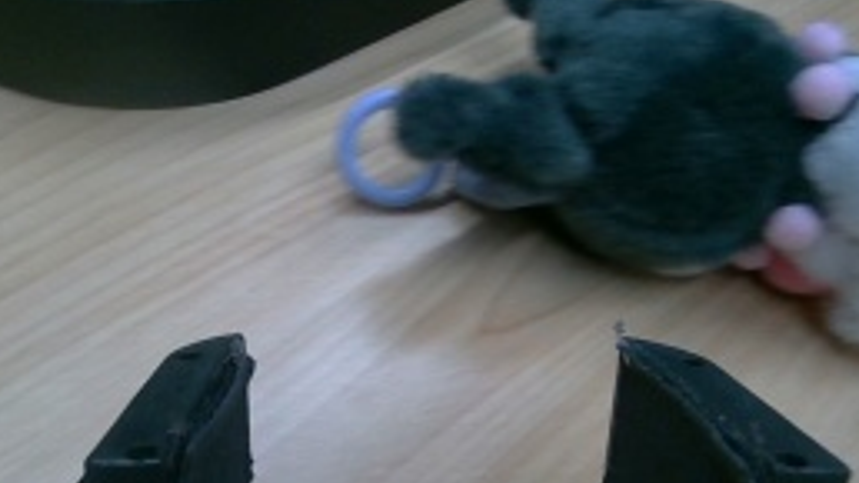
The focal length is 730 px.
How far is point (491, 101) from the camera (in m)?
0.146
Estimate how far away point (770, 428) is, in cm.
7.5
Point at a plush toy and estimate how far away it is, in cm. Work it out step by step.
Position in the image: (717, 144)
Opposite edges: (662, 270), (739, 8)
Size in the image = √((739 − 662)² + (270 − 8)²) = 273 px
True size ≈ 5.6 cm
Depth = focal length × true size ÷ size in the image = 730 × 5.6 ÷ 273 = 15.0 cm
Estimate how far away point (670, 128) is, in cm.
14.4
